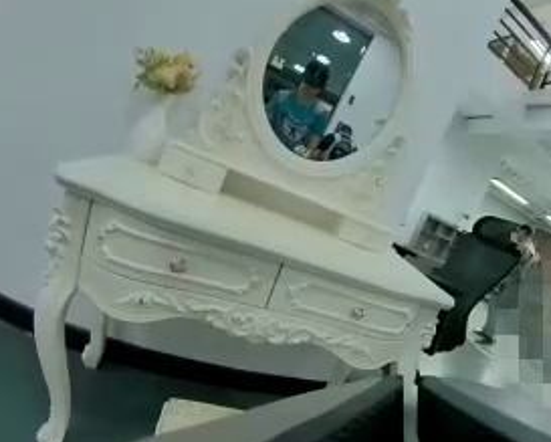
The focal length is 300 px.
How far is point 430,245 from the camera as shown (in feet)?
13.12

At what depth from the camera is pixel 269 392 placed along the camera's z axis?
4.074 feet

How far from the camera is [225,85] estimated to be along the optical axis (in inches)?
36.27

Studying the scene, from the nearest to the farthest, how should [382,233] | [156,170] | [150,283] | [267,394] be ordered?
[150,283], [156,170], [382,233], [267,394]

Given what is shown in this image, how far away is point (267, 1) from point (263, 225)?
680 millimetres

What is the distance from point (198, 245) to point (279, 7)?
743 mm

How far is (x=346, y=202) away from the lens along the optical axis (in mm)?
1027

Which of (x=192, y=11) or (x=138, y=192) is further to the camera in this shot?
(x=192, y=11)

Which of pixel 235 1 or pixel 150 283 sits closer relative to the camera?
pixel 150 283

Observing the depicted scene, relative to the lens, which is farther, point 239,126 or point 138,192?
point 239,126

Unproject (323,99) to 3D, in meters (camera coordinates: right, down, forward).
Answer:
(0.140, -0.400, 0.982)

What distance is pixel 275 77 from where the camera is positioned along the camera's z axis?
3.115ft

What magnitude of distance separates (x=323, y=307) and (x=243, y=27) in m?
0.83

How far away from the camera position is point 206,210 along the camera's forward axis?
70.6 centimetres

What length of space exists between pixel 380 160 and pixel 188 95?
63.9 cm

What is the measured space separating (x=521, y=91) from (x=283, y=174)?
3.19 meters

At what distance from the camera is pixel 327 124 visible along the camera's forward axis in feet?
3.28

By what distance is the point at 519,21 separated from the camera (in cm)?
224.1

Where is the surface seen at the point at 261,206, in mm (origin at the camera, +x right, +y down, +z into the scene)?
(-42, -41, 940)

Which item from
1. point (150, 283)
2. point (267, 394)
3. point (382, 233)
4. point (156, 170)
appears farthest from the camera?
point (267, 394)

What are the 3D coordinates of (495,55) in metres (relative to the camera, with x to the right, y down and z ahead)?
(2.074, -1.801, 2.346)

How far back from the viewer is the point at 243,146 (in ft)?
3.17

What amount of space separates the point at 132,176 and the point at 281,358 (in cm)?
87.4
